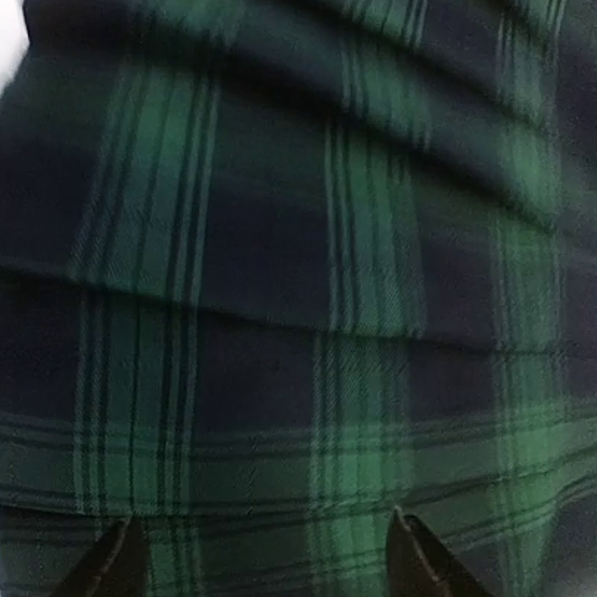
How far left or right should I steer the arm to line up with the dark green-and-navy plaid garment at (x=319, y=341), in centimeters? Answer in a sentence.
The lateral move that lines the hand up with the dark green-and-navy plaid garment at (x=319, y=341) is 2.0 cm right.
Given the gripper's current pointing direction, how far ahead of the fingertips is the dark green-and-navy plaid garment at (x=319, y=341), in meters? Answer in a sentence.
The gripper's remaining advance to be level with the dark green-and-navy plaid garment at (x=319, y=341) is 0.093 m.
